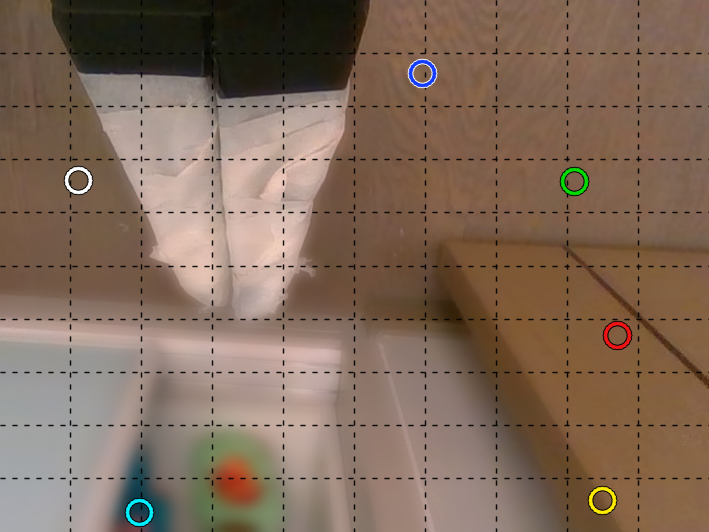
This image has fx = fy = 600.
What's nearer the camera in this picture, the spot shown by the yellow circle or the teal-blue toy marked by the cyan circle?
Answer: The spot shown by the yellow circle
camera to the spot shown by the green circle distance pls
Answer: 0.773 m
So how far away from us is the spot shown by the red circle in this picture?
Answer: 0.578 m
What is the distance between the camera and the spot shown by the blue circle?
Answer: 0.694 m
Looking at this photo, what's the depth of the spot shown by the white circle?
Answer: 0.699 m
